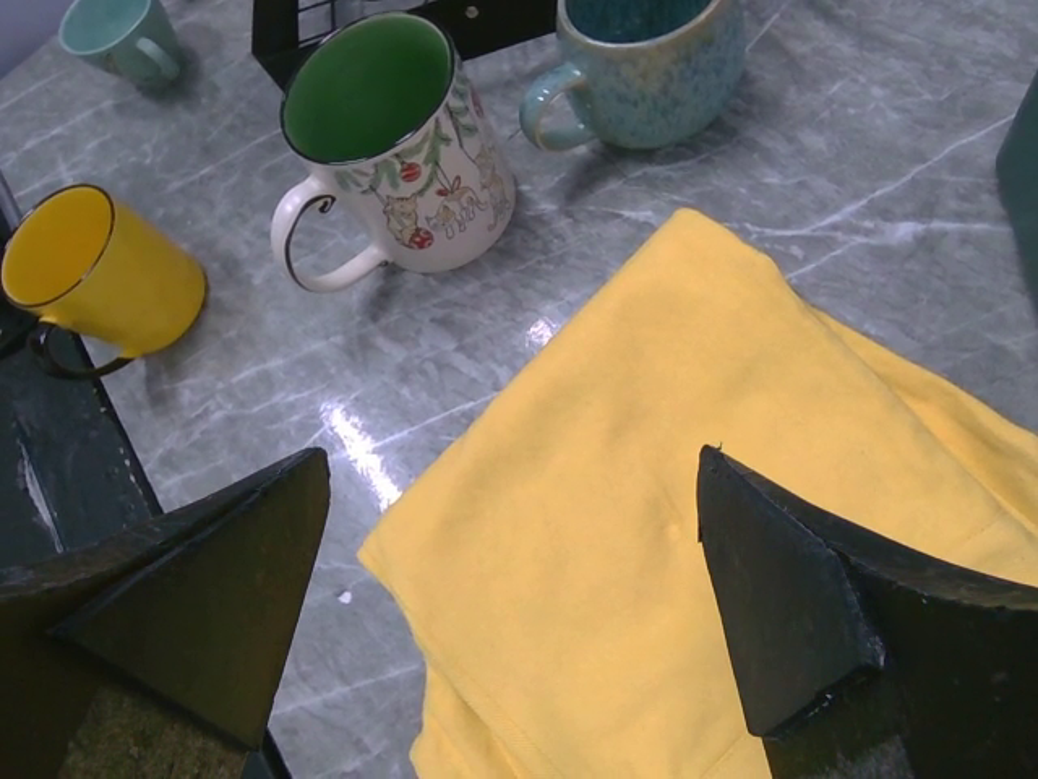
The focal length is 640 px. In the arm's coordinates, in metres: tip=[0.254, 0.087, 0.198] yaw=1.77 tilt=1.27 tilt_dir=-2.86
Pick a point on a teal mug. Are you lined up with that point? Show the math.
Teal mug: pixel (651, 72)
Where the gripper would land if lowered straight down: (613, 554)
Error right in the picture ≈ 0.037 m
Error up in the picture ≈ 0.238 m
Picture right, in the arm's axes = (cos(yaw), sin(yaw)) = (cos(1.77), sin(1.77)) = (-0.198, 0.980)
Picture up, in the arm's axes = (-sin(yaw), cos(yaw)) = (-0.980, -0.198)
Move = error right · picture right + error up · picture up = 0.037 · (-0.198, 0.980) + 0.238 · (-0.980, -0.198) = (-0.241, -0.011) m
Goal = tip + move = (0.254, 0.087) + (-0.241, -0.011) = (0.013, 0.076) m
Distance to move = √((-0.241)² + (-0.011)²) = 0.241 m
Lined up (within 0.02 m)? 0.241 ≥ 0.02, so no
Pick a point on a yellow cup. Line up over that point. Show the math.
Yellow cup: pixel (91, 275)
Where the gripper would land if lowered straight down: (613, 554)
Error right in the picture ≈ -0.294 m
Error up in the picture ≈ 0.159 m
Picture right, in the arm's axes = (cos(yaw), sin(yaw)) = (cos(1.77), sin(1.77)) = (-0.198, 0.980)
Picture up, in the arm's axes = (-sin(yaw), cos(yaw)) = (-0.980, -0.198)
Move = error right · picture right + error up · picture up = -0.294 · (-0.198, 0.980) + 0.159 · (-0.980, -0.198) = (-0.098, -0.320) m
Goal = tip + move = (0.254, 0.087) + (-0.098, -0.320) = (0.156, -0.233) m
Distance to move = √((-0.098)² + (-0.320)²) = 0.335 m
Lined up before moving (within 0.02 m)? 0.335 ≥ 0.02, so no
